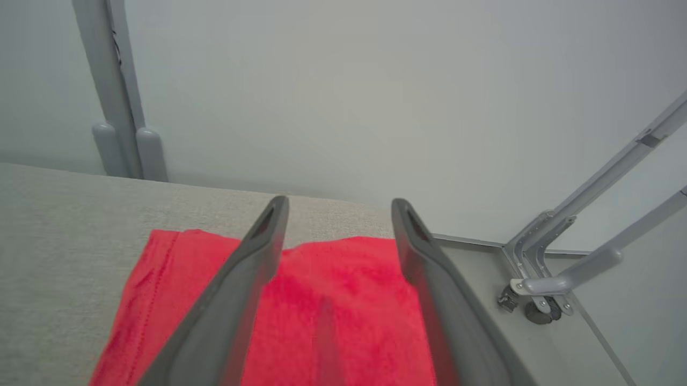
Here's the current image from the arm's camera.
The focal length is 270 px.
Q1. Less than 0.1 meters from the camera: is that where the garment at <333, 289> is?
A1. no

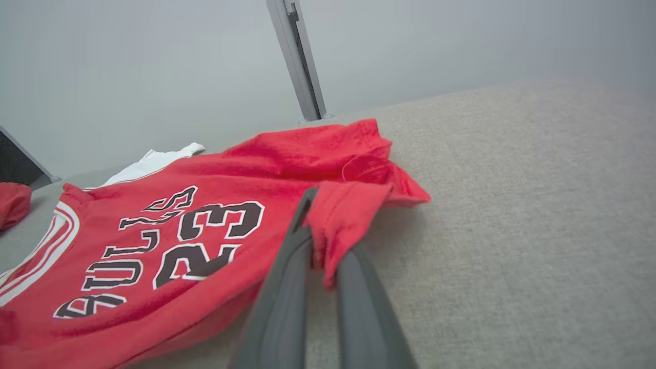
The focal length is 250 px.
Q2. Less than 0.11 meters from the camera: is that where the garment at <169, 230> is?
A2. no

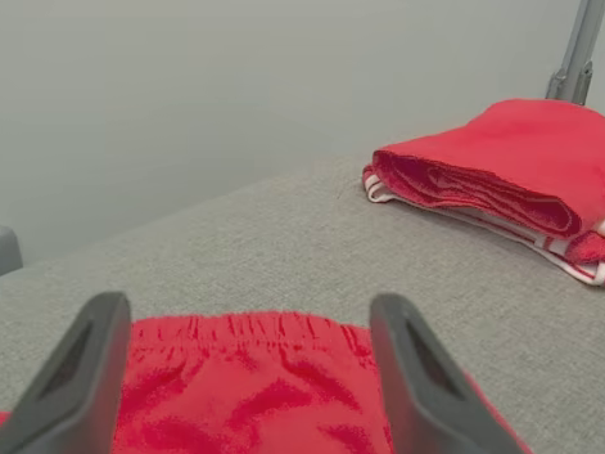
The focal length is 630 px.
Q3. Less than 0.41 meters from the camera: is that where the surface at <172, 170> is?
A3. no

